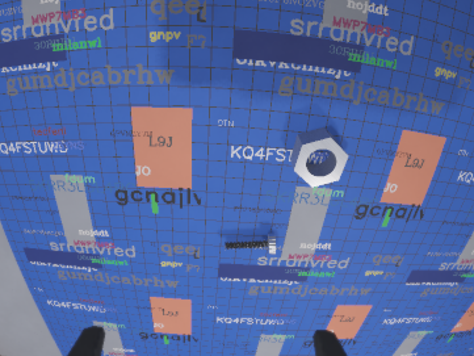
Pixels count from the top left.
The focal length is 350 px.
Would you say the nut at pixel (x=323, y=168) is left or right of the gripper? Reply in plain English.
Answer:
Aligning the TCP with the nut at pixel (x=323, y=168) requires a shift to the right.
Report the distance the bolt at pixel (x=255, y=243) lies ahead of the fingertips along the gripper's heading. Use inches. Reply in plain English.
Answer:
Counting only the direction the gripper points, the bolt at pixel (x=255, y=243) is ahead of the jaw tips by 6.9 in.
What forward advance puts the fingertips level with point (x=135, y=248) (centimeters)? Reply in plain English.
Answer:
Depth-wise, along the approach, point (x=135, y=248) lies in front of the fingers by 19.1 cm.
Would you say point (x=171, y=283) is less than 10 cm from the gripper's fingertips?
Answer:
No
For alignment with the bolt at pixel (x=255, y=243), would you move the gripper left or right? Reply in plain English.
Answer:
From the hand's current position, the bolt at pixel (x=255, y=243) is to the right.
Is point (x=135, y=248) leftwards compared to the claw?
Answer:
Yes
